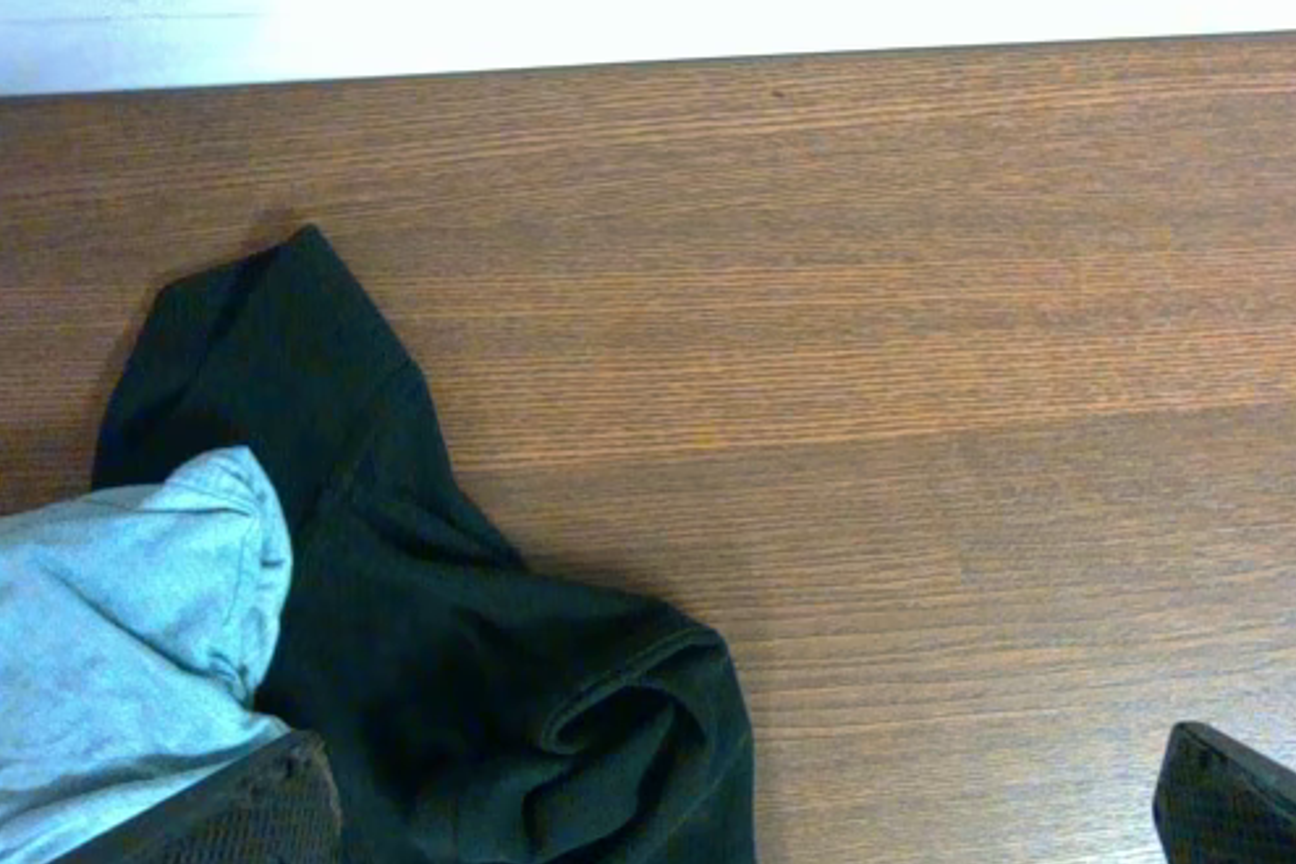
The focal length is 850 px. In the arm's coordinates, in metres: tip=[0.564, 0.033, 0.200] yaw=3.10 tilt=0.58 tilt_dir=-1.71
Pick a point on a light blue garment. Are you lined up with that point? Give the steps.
Light blue garment: at (98, 613)
Where the gripper would land: (714, 644)
Offset right in the image ~ -0.179 m
Offset up in the image ~ 0.009 m
Image right, in the arm's axes = (cos(yaw), sin(yaw)) = (cos(3.10), sin(3.10)) = (-0.999, 0.042)
Image up, in the arm's axes = (-sin(yaw), cos(yaw)) = (-0.042, -0.999)
Move = offset right * image right + offset up * image up = -0.179 * (-0.999, 0.042) + 0.009 * (-0.042, -0.999) = (0.178, -0.017) m
Goal = tip + move = (0.564, 0.033) + (0.178, -0.017) = (0.742, 0.016) m
Length of the move = sqrt(0.178**2 + (-0.017)**2) = 0.179 m
Lined up (within 0.02 m)? 0.179 >= 0.02, so no
